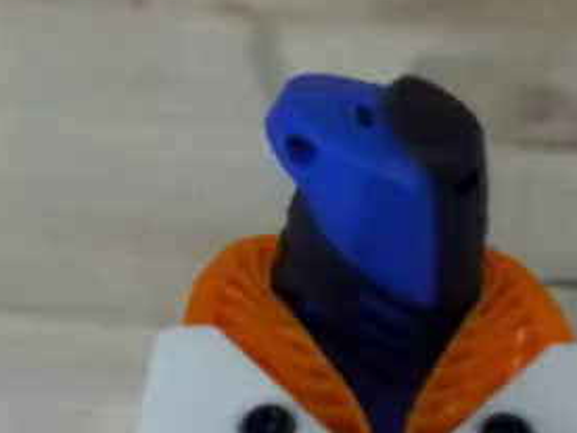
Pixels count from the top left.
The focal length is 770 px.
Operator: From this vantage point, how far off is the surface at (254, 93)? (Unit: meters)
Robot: 0.343 metres
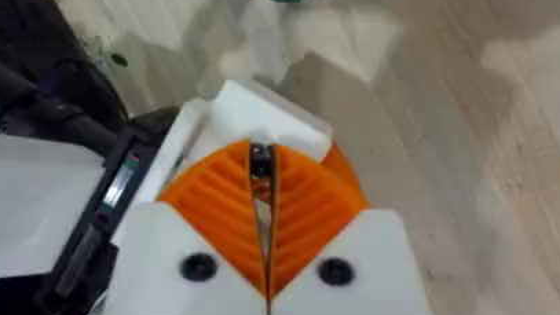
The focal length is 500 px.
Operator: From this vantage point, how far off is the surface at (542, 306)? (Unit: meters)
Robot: 0.387 metres
